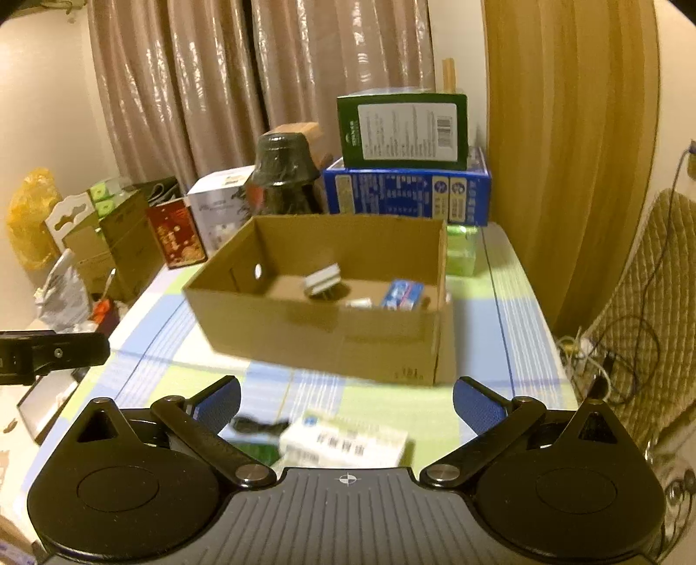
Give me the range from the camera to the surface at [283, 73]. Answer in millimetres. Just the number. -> 1225
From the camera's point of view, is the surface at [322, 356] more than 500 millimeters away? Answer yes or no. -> no
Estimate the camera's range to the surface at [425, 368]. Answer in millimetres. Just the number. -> 370
